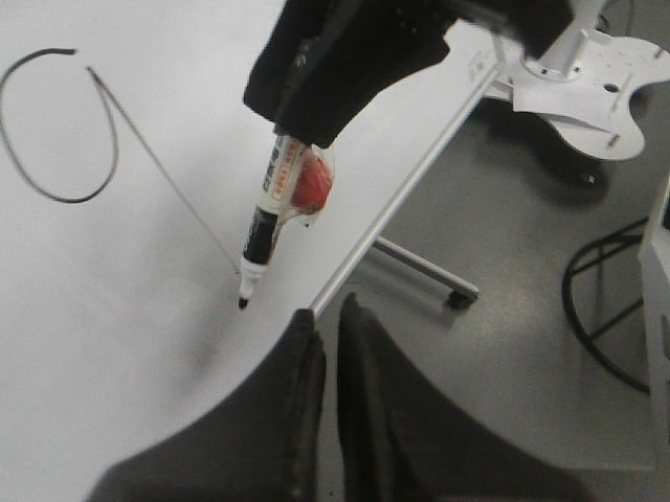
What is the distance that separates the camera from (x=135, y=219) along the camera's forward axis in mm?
349

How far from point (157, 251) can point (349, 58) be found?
22.2 centimetres

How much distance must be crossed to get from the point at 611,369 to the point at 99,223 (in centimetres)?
130.4

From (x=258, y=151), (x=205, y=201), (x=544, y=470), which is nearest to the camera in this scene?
(x=544, y=470)

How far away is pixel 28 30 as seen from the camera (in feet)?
0.950

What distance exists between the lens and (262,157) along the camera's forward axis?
1.404 ft

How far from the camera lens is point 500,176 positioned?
1.639 metres

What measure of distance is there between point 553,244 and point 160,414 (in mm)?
1352

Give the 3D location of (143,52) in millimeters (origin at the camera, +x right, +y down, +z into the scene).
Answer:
(-127, -116, 342)

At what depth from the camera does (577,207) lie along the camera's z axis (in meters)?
1.584

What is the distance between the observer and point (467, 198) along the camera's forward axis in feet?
5.150

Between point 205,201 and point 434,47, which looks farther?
point 205,201

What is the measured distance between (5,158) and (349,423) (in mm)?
277

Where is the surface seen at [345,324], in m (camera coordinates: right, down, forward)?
(0.002, 0.021, 0.112)

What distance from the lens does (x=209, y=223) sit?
1.295 ft

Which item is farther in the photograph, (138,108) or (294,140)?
(138,108)

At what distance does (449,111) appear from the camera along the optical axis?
25.86 inches

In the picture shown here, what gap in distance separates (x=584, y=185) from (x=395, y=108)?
1302 mm

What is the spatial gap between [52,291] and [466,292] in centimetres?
110.2

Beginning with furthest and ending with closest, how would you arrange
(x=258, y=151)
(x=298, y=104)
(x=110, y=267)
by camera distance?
(x=258, y=151)
(x=110, y=267)
(x=298, y=104)

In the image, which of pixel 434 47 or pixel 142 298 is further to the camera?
pixel 142 298

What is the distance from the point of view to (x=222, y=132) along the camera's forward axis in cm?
39.6

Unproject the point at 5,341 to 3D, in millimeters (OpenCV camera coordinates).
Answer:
(-188, 65, 294)
